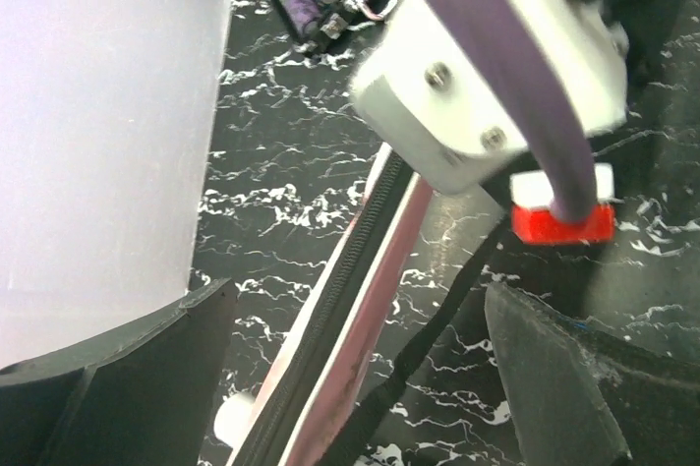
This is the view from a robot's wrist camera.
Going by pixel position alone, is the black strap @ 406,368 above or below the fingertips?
Below.

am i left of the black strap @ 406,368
Yes.

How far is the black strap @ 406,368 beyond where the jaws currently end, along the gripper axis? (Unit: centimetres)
10.4

